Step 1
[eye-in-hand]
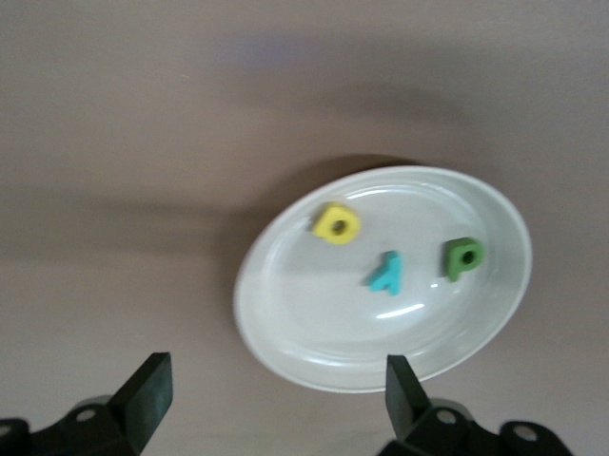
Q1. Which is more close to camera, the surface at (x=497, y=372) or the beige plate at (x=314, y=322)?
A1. the beige plate at (x=314, y=322)

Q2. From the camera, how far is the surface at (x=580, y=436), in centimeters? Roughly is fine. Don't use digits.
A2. forty-two centimetres

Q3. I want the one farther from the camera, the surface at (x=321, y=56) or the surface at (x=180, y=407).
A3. the surface at (x=180, y=407)

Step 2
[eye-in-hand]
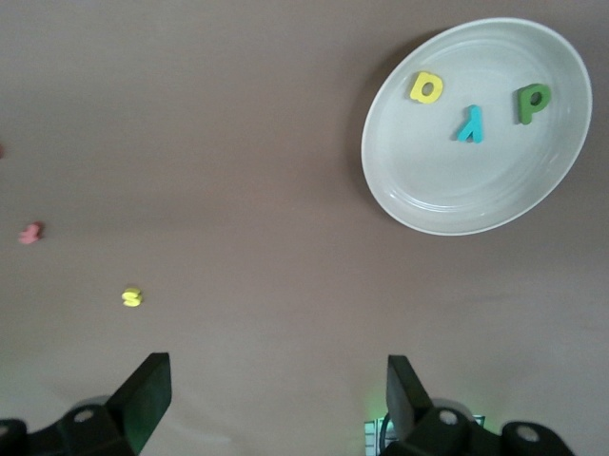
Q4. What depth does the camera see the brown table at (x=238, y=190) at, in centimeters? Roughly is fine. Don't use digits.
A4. thirty-nine centimetres

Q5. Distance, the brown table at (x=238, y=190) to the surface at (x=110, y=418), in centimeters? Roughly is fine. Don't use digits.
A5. thirty centimetres

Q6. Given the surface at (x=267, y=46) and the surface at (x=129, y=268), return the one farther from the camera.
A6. the surface at (x=129, y=268)

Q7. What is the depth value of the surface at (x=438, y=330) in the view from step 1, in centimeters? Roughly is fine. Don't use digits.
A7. twenty-nine centimetres

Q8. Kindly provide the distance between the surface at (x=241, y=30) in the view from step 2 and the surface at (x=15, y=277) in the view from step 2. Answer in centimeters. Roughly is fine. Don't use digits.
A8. forty-three centimetres

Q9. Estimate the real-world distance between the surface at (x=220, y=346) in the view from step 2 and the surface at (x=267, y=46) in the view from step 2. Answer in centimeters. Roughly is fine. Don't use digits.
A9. forty centimetres

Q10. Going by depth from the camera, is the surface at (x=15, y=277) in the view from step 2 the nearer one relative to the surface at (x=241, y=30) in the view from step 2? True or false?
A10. false

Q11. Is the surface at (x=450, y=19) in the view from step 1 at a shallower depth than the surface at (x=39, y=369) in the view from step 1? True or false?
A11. true

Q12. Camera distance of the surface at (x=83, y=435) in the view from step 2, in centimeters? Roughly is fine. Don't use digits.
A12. ten centimetres

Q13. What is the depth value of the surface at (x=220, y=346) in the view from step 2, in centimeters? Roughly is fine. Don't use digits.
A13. fifty-two centimetres

